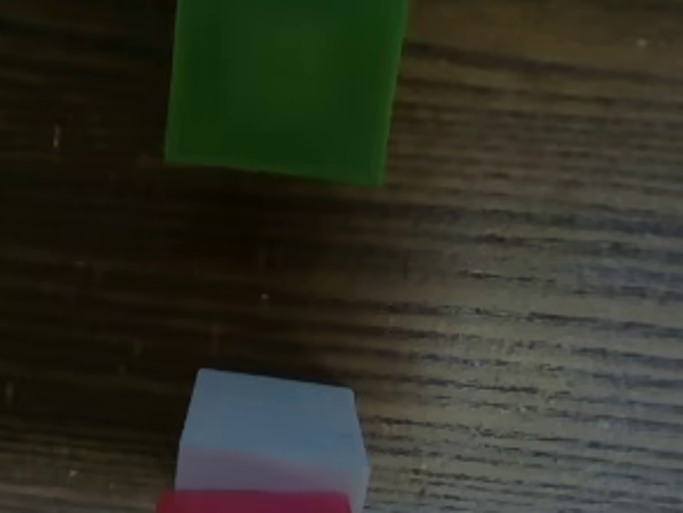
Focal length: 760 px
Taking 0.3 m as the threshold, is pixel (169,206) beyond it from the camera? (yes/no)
No.
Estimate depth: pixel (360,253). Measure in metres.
Approximately 0.119 m.
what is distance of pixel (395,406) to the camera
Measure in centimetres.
It's about 12.5 cm away.
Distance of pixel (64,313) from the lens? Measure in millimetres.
117 mm from the camera.
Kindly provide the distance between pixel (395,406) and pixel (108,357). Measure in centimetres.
About 4.8 cm, straight-line.
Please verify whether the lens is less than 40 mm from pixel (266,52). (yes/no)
No.
